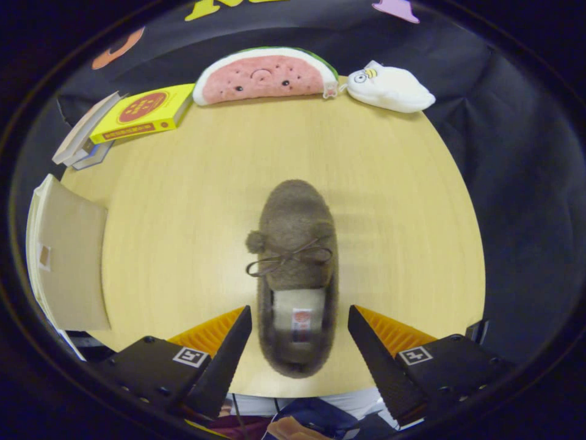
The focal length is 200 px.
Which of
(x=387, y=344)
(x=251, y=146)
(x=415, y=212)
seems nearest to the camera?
(x=387, y=344)

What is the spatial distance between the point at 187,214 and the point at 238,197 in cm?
8.2

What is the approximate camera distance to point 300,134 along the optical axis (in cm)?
31.5

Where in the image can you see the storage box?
(69, 257)

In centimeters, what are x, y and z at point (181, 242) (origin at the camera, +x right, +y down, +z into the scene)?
(-15.5, 3.5, 24.0)

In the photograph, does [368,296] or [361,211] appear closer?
[368,296]

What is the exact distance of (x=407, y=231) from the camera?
0.833 feet

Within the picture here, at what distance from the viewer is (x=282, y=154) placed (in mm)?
298

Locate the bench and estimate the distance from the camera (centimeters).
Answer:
[398, 214], 26.4 centimeters

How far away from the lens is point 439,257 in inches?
9.37

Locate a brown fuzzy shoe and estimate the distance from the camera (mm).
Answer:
[296, 275], 157 mm

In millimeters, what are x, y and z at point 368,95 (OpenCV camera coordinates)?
(154, -307, 314)

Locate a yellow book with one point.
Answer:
(144, 113)

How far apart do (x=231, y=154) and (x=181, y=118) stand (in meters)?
0.206

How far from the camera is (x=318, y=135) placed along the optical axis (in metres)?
0.316

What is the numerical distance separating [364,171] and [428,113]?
742 millimetres

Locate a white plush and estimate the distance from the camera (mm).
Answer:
[391, 89], 272 mm

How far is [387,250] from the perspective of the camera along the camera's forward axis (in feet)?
0.797

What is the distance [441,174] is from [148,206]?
0.542 metres

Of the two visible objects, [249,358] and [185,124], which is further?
[185,124]

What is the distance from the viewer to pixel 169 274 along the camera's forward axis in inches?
8.75

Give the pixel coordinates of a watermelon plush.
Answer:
(264,76)

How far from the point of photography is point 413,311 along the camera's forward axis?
207 mm
